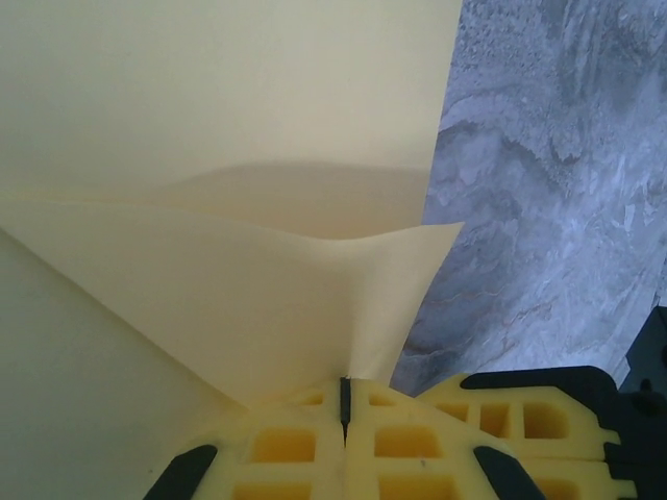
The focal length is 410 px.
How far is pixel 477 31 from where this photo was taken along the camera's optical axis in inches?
4.33

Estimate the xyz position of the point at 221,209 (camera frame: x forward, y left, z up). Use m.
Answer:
(0.072, 0.021, 0.007)

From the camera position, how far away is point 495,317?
0.170 metres

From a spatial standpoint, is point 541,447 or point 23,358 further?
point 541,447

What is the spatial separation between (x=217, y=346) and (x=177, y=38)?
0.054 meters

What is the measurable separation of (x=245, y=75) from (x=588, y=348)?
0.342 meters

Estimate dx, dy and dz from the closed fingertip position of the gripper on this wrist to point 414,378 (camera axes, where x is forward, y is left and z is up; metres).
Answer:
(0.043, -0.024, -0.008)

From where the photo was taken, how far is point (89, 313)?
62 mm

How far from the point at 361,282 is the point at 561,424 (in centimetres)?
6.1

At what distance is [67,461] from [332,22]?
90 millimetres

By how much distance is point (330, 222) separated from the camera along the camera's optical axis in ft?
0.299

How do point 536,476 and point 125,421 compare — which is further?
point 536,476

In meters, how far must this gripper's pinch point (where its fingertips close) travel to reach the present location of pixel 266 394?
0.018

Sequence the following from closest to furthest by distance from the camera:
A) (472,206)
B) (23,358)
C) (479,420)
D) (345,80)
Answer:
(23,358) → (345,80) → (479,420) → (472,206)

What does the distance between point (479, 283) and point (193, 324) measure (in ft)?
0.362

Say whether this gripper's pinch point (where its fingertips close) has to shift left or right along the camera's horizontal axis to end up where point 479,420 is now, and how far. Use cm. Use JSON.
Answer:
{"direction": "right", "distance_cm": 3.6}

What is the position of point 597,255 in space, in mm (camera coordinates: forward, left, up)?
(261, -167, -3)

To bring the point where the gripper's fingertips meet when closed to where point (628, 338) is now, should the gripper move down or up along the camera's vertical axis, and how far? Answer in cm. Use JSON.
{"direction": "down", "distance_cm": 6.3}

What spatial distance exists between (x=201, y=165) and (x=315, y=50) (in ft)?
0.102

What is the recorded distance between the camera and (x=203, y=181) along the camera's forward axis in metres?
0.069

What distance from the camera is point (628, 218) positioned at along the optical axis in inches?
11.70

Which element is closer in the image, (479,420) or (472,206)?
(479,420)

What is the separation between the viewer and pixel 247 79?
6.9 centimetres

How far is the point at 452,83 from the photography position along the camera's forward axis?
108 millimetres

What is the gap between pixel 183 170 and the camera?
0.216 feet

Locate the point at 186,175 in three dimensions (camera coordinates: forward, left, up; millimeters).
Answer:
(66, 25, 12)

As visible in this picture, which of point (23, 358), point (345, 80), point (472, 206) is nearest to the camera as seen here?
point (23, 358)
